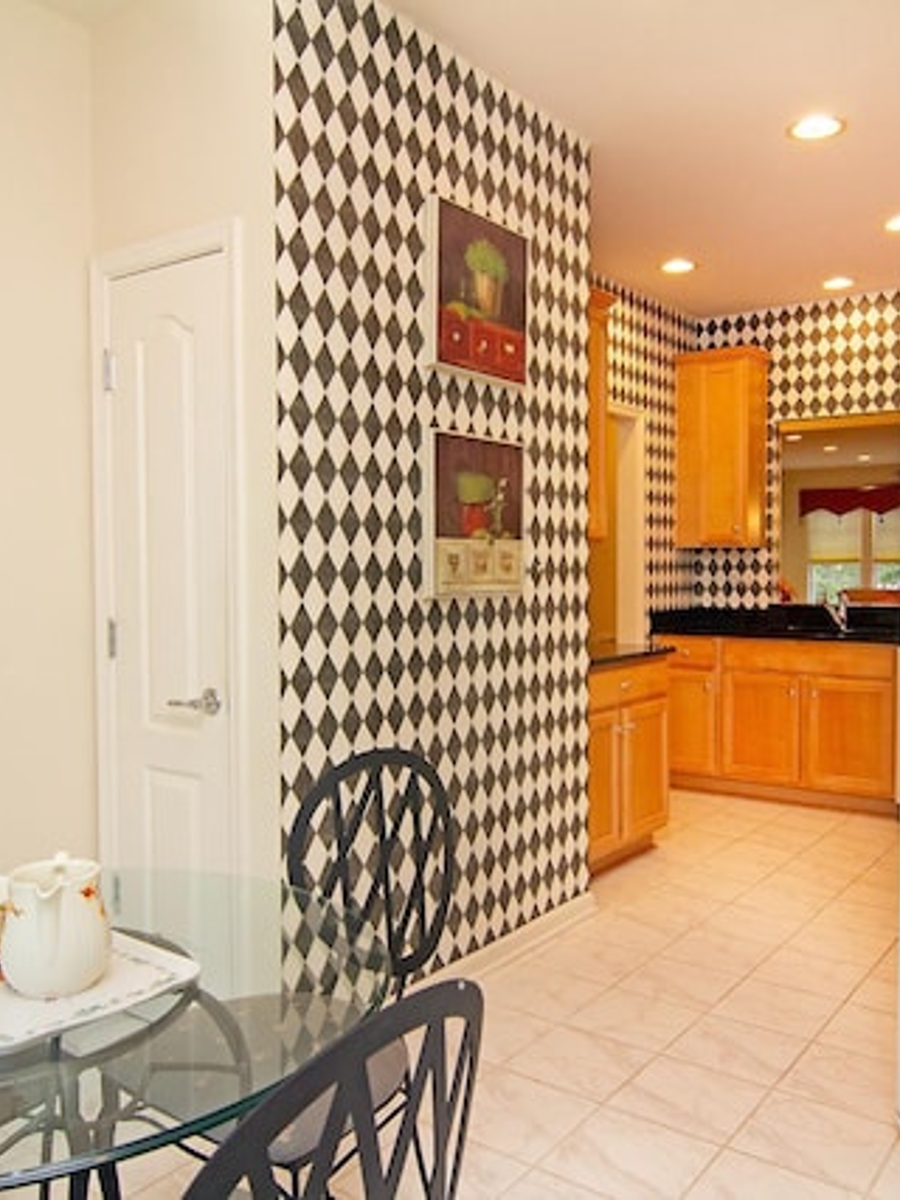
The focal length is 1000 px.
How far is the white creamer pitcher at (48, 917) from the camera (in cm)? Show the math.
Edge pixels: (56, 854), (56, 1000)
Real span ≈ 19.3 cm
Span in pixels = 1000 - 854 = 146 px
Depth = focal length × real span / span in pixels = 1000 × 19.3 / 146 = 132.2 cm
